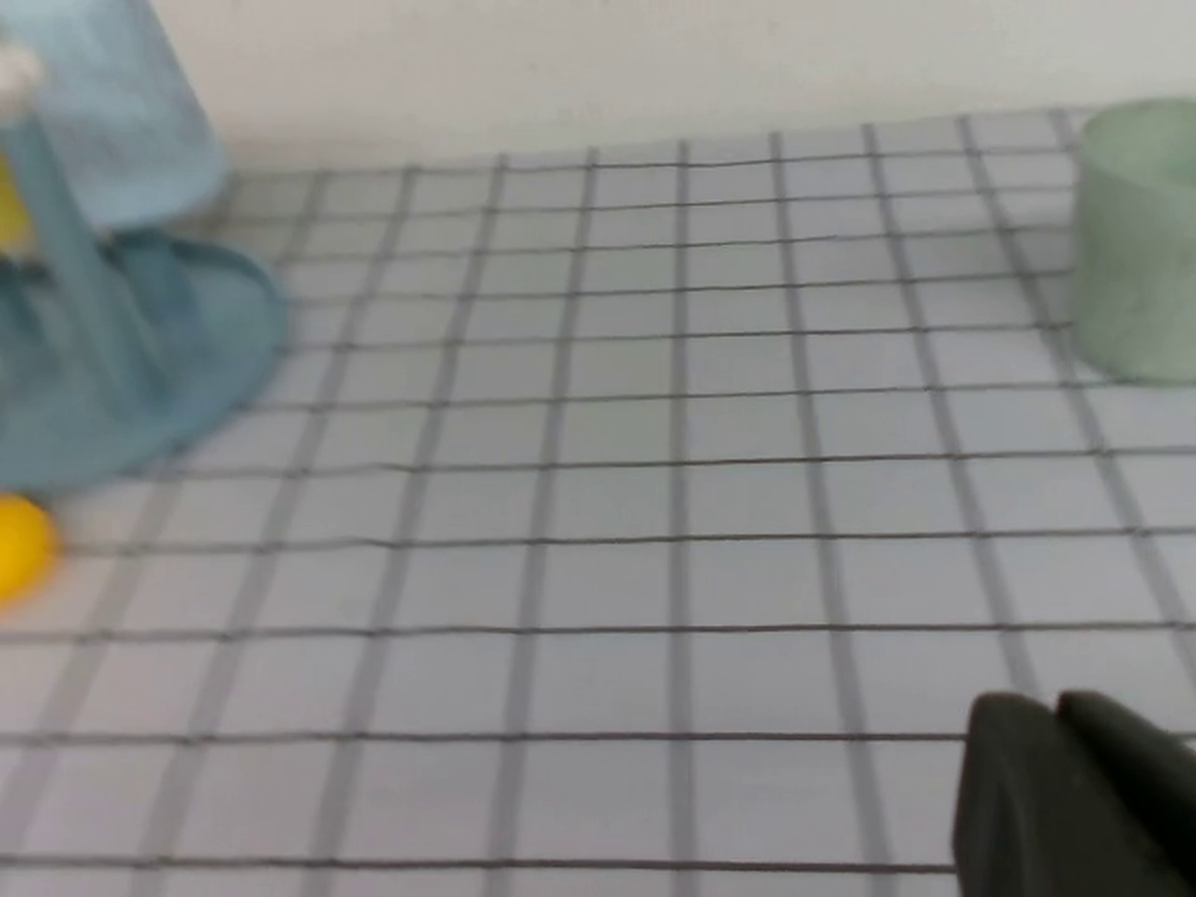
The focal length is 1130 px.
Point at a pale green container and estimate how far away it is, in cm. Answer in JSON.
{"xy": [1137, 240], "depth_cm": 36.2}
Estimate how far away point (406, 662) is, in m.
0.331
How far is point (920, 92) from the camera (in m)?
0.550
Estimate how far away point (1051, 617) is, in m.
0.322
